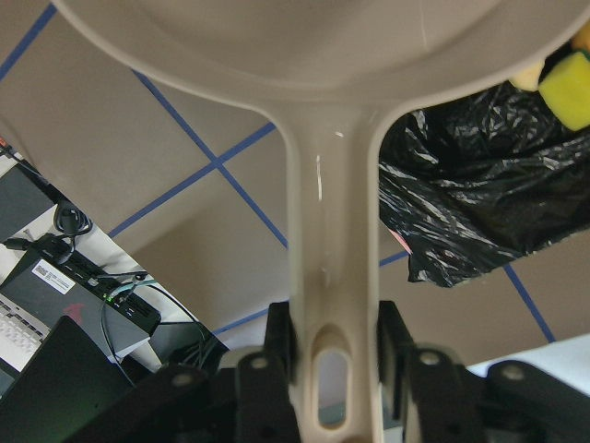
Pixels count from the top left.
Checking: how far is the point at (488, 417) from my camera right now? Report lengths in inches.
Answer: 3.9 inches
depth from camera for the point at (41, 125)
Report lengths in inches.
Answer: 22.2 inches
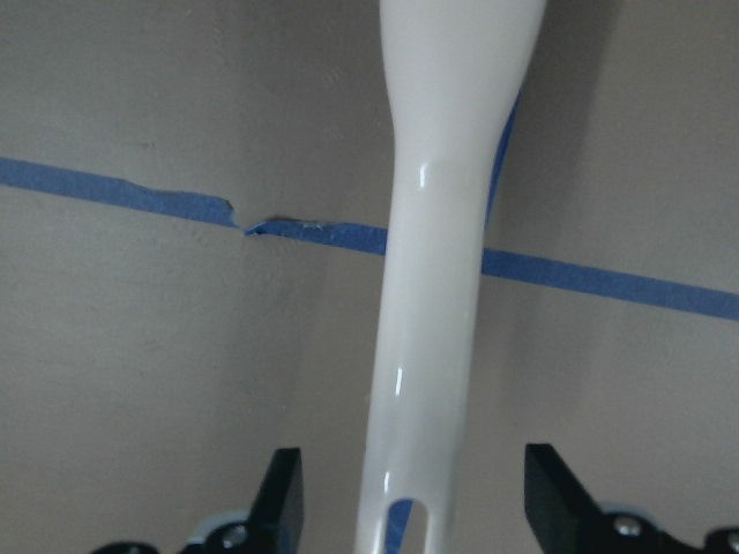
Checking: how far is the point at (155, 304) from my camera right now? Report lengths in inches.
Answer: 8.0 inches
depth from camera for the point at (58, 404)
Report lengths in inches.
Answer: 8.7 inches
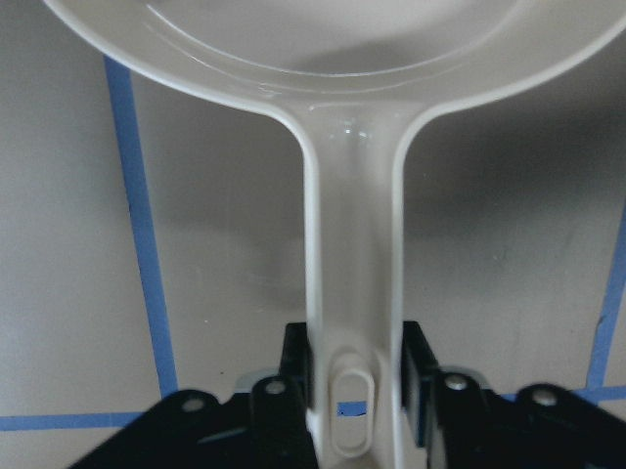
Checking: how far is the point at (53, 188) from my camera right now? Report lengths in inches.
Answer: 8.2 inches
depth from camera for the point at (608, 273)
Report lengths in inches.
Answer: 9.3 inches
